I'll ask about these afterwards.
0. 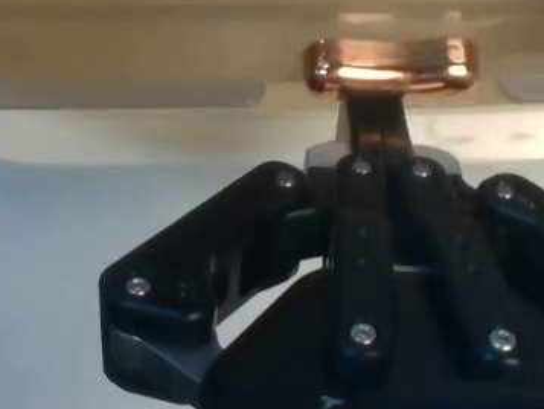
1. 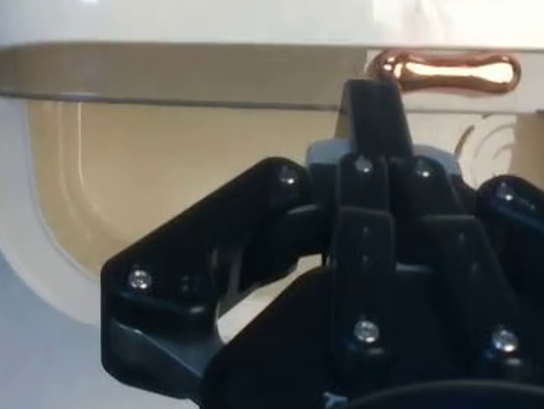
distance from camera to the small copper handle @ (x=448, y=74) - 28.6 cm
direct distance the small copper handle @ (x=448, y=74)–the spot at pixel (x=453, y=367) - 16.5 cm
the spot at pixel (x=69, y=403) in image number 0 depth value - 50.4 cm
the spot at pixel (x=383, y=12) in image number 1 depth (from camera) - 28.5 cm
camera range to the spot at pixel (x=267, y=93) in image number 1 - 28.9 cm
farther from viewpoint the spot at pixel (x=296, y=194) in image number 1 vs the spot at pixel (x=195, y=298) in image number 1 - the spot at pixel (x=296, y=194) in image number 1
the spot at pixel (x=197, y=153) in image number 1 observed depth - 55.8 cm
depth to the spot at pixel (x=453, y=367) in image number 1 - 13.6 cm
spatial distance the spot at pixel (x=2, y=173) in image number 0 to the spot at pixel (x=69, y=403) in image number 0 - 13.2 cm
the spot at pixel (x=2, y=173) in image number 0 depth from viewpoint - 47.7 cm
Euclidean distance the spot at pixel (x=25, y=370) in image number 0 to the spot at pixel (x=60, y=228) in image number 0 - 8.3 cm
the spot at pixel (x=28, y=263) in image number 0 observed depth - 48.7 cm
